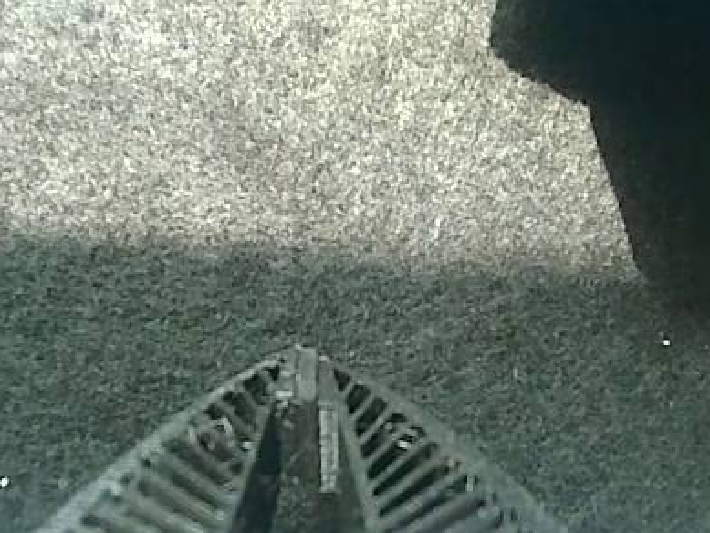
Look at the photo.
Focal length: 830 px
Q: How far is the spot at <705, 75> from where the picture was taken, in m? Leave out the unit.
A: 0.15
Q: need distance the spot at <501, 438> to the spot at <271, 386>
Measure in m. Leave out the unit.
A: 0.04
Q: Tell me the distance from the camera to the spot at <676, 88>. Measure in m. Leave out the unit.
A: 0.15
Q: What's the depth to the spot at <501, 438>, in m? Leave out the unit.
A: 0.14
Q: the depth at the spot at <39, 314>, in m? Leave out the unit.
A: 0.14
Q: Can you tell how far the spot at <271, 386> is from the camera, in m? Leave out the unit.
A: 0.12
